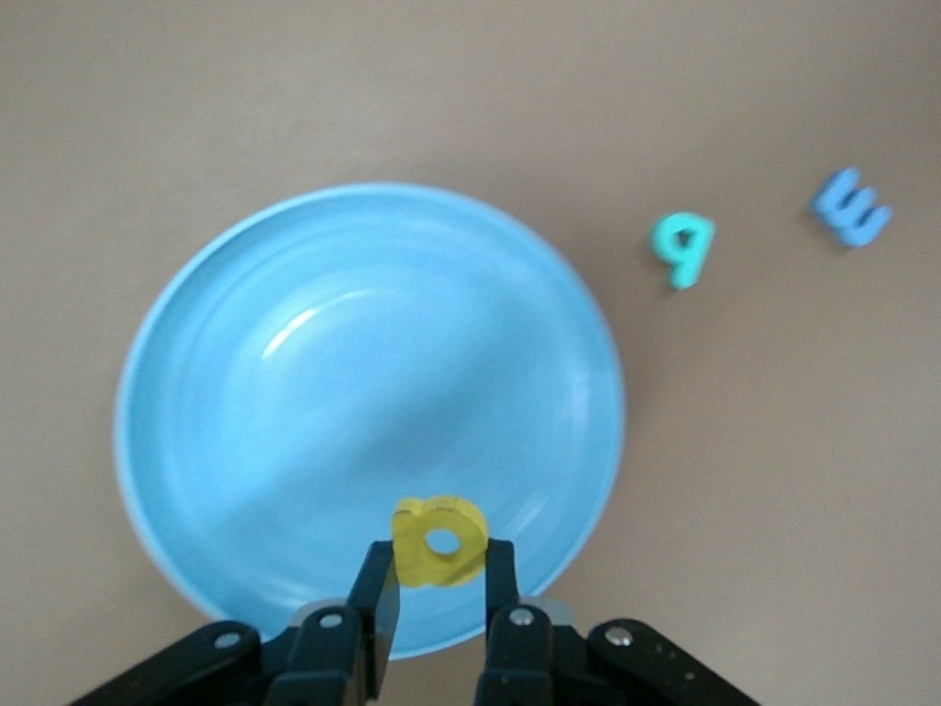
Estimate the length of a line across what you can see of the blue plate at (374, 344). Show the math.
Actual size ≈ 19.3 cm
Edge pixels: (115, 442), (616, 361)
Size in pixels = sqrt((616 - 115)^2 + (442 - 361)^2) = 508 px
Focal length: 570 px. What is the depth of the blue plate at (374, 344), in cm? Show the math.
Depth = focal length * actual size / size in pixels = 570 * 19.3 / 508 = 21.7 cm
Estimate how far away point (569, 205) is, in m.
0.249
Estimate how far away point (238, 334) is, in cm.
22.1
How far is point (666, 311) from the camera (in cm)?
26.8
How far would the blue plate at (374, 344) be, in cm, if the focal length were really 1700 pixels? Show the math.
Depth = focal length * actual size / size in pixels = 1700 * 19.3 / 508 = 64.6 cm
